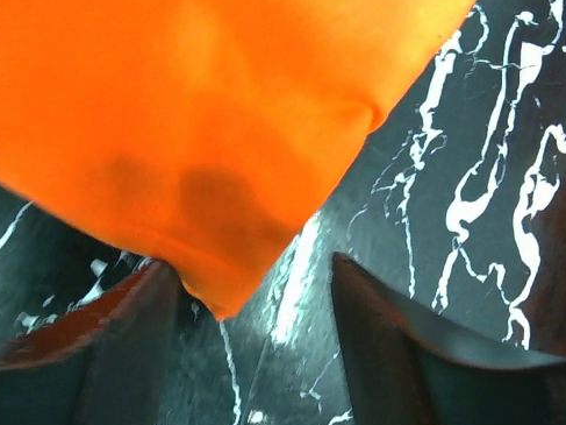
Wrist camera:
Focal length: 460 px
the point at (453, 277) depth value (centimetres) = 20.8
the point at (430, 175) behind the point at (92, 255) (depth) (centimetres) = 5.1
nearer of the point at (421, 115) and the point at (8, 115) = point at (8, 115)
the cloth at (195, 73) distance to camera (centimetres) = 13.3
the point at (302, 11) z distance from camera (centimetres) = 13.4
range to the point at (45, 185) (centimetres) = 12.8
